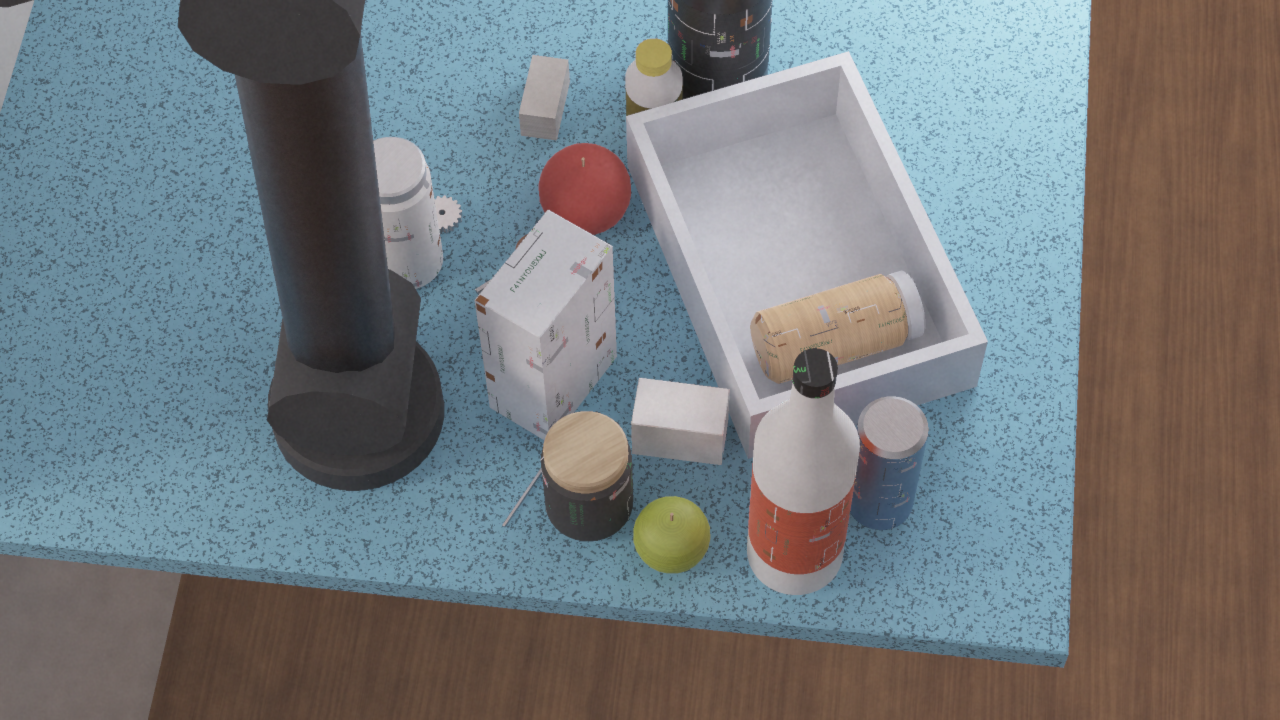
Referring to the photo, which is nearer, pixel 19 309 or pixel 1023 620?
pixel 1023 620

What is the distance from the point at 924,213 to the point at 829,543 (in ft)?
1.022

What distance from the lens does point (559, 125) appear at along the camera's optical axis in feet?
6.763

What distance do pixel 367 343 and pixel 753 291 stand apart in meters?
0.373

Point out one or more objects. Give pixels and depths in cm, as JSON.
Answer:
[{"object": "box", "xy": [680, 421], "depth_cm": 186.3}]

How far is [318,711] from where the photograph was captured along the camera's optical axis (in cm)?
278.4

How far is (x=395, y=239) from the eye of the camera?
1908 mm

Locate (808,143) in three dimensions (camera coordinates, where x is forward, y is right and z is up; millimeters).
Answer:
(2050, 146, 188)

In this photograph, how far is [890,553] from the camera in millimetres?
1865

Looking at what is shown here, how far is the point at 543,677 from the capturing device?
2.801 m

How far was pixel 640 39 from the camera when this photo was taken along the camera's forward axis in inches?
83.05

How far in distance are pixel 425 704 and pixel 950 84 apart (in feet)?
3.586

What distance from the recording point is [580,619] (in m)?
2.837

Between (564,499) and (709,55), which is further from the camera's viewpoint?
(709,55)

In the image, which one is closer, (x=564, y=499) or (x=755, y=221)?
(x=564, y=499)

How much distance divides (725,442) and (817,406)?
0.979 ft

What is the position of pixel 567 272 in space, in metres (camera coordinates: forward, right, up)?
(1.788, -0.055, 0.066)

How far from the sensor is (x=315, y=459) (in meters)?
1.871
